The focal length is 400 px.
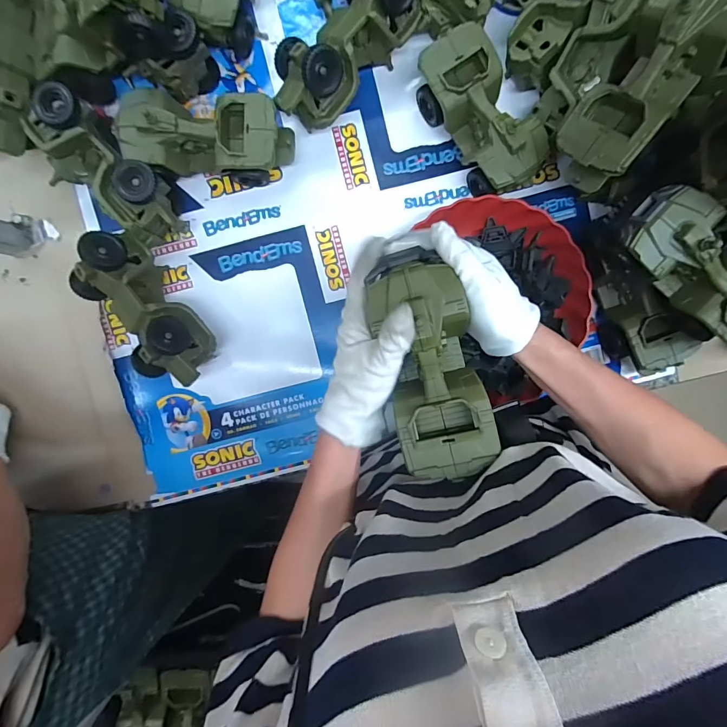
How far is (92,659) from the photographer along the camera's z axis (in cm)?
40.5

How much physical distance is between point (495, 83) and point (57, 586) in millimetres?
704

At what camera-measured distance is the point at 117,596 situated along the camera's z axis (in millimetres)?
448

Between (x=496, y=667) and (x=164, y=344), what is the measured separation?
0.416 meters

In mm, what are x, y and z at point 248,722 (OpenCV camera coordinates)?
(-72, 226, 254)

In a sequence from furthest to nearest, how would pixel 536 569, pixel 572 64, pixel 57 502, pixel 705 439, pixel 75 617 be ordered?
pixel 57 502
pixel 572 64
pixel 75 617
pixel 705 439
pixel 536 569

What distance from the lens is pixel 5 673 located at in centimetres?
32.0

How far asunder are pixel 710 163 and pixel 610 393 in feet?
0.796

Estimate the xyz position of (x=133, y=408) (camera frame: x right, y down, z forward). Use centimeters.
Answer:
(-30.1, 5.9, 52.8)

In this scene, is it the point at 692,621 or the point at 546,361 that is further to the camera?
the point at 546,361

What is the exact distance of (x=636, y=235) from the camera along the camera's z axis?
38.1 centimetres

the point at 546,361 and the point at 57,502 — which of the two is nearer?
the point at 546,361

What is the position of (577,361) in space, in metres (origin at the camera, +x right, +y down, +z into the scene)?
(0.179, -0.002, 0.338)

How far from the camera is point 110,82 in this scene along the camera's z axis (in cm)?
47.0

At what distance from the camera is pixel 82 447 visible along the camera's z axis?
0.530 meters

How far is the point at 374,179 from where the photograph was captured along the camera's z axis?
0.507 meters

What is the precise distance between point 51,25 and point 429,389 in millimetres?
535

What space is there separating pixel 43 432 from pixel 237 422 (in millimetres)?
251

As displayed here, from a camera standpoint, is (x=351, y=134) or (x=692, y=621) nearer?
(x=692, y=621)

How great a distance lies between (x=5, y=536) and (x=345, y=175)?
1.632ft

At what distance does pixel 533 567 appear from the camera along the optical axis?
0.200 meters

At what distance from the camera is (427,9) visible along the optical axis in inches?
17.62

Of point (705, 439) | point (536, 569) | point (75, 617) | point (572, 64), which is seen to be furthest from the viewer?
point (572, 64)
